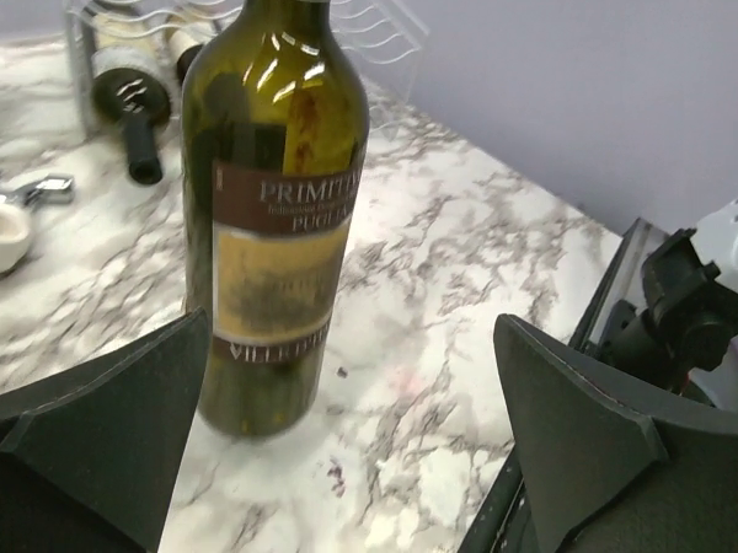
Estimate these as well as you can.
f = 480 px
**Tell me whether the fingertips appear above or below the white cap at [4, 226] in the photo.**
Below

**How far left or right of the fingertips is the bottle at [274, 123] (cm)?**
2.7 centimetres to the left

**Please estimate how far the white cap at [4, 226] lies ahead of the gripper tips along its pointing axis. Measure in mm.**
Around 154 millimetres

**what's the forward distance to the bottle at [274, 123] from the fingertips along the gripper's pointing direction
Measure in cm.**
Around 6.3 centimetres

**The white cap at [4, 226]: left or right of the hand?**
Left

